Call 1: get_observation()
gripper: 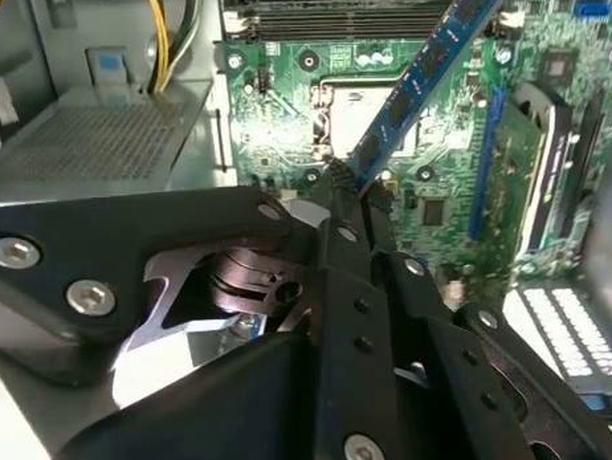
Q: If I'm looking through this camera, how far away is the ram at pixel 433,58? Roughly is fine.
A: 0.16 m.
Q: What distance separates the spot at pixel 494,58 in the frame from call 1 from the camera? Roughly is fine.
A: About 0.31 m from the camera.
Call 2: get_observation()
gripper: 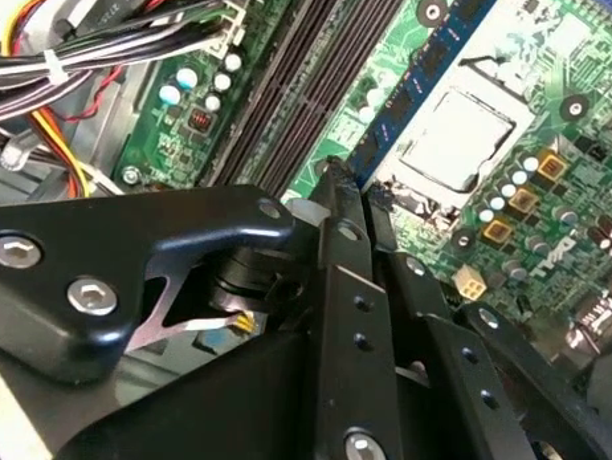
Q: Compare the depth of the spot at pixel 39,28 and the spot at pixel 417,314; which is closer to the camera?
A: Going with the spot at pixel 417,314.
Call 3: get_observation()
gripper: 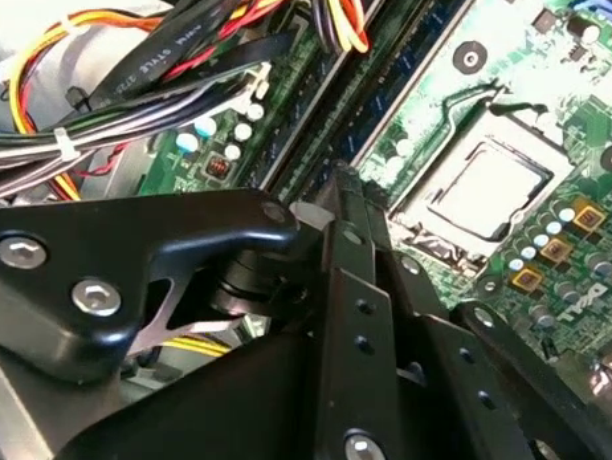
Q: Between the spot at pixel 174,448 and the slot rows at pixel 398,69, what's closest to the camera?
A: That's the spot at pixel 174,448.
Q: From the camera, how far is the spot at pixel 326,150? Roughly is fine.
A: 0.20 m.
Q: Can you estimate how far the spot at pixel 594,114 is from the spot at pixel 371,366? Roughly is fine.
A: 0.16 m or so.
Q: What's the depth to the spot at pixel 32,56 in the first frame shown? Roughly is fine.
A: It's about 0.30 m away.
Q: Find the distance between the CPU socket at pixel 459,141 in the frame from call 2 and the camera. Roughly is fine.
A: Its depth is about 0.22 m.
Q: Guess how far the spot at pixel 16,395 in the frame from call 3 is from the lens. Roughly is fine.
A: About 0.06 m.
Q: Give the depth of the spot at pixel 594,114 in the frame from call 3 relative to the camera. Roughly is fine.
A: I'd say 0.19 m.
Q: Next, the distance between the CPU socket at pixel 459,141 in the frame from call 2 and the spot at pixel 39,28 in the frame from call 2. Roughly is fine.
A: Looks like 0.18 m.
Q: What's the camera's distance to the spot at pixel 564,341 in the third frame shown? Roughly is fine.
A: 0.26 m or so.
